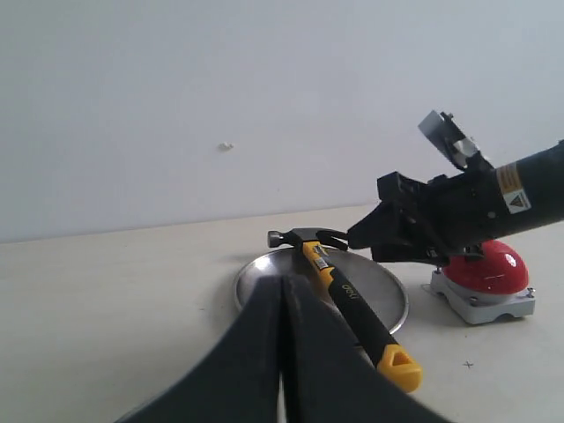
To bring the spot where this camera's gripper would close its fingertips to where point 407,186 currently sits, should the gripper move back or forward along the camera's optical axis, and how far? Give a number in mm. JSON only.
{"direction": "forward", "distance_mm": 263}

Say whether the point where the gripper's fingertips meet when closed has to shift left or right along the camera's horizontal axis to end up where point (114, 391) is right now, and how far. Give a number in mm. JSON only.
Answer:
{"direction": "left", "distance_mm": 146}

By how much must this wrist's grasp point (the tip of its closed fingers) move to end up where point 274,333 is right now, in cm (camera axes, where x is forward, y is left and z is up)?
(-3.3, 0.3, 0.4)

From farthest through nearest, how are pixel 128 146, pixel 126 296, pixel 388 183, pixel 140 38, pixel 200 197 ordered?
pixel 200 197 → pixel 128 146 → pixel 140 38 → pixel 126 296 → pixel 388 183

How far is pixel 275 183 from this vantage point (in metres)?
0.736

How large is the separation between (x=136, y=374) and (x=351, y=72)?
0.529 metres

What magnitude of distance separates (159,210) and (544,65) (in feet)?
2.410

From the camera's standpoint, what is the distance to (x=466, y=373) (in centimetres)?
40.9

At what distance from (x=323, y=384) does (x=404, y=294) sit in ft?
1.499

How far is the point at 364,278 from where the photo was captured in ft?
1.780

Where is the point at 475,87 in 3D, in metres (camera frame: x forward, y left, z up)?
(0.780, -0.348, 0.186)

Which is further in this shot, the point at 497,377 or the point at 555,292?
the point at 555,292

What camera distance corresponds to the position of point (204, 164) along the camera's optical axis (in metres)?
0.687

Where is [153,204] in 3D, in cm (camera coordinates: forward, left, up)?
(68.6, 20.0, -2.0)

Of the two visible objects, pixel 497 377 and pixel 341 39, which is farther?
pixel 341 39

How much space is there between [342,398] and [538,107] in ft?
3.066

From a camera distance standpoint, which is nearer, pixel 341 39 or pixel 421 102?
pixel 341 39

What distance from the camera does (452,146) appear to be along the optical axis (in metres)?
0.359

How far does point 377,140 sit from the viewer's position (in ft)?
2.503

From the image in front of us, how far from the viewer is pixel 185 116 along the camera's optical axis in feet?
2.131

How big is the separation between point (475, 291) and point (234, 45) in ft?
1.483

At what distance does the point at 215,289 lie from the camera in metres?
0.531

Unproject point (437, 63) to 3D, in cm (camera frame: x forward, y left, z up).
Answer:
(73.9, -26.6, 21.7)

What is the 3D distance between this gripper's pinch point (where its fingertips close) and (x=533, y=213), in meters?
0.264

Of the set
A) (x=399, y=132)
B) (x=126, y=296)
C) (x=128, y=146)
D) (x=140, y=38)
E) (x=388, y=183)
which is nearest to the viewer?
(x=388, y=183)

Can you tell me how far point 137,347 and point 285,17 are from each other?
0.481 meters

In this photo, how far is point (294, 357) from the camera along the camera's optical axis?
0.080m
